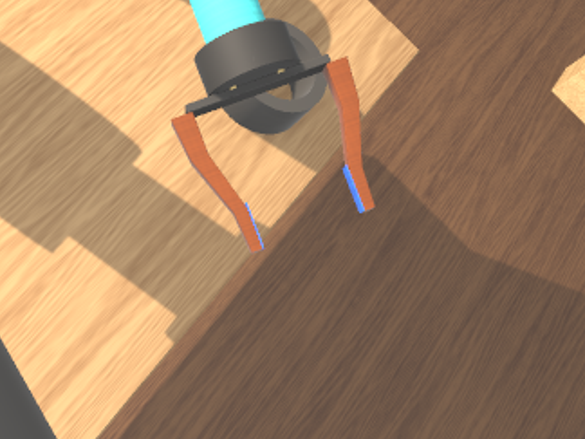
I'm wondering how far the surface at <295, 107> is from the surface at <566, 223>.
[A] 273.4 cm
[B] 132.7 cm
B
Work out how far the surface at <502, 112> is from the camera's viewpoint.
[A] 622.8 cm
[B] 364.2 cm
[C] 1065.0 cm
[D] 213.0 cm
D
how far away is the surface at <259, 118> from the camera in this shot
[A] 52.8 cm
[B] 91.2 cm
B
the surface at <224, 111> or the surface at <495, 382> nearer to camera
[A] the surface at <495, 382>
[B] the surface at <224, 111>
B
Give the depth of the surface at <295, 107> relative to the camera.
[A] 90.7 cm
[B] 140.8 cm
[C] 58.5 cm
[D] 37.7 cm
A
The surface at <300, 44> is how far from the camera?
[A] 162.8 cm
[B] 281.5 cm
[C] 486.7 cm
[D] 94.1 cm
D
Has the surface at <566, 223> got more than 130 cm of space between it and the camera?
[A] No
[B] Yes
B
